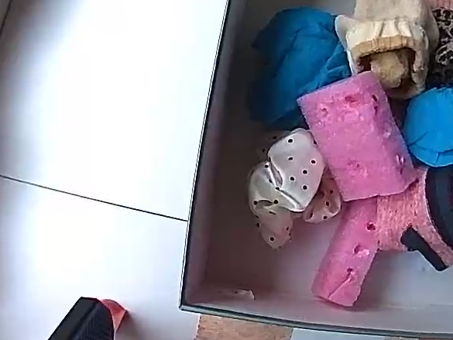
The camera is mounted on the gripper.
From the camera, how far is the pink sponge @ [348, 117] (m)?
0.254

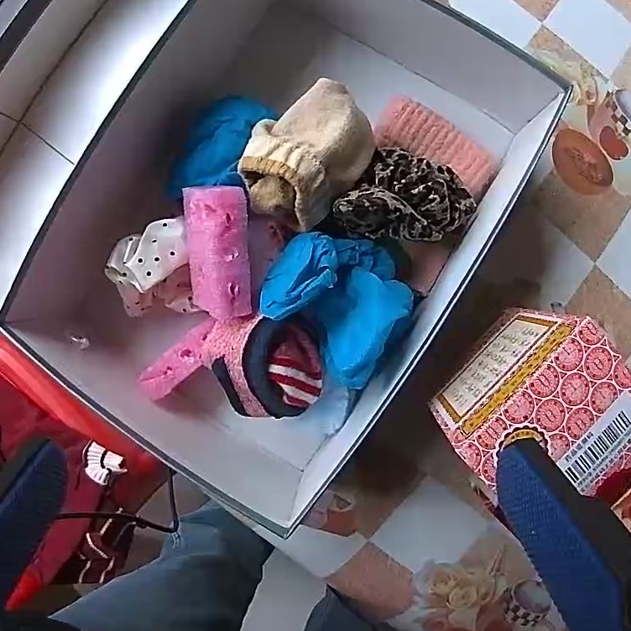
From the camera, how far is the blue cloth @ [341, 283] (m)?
0.266

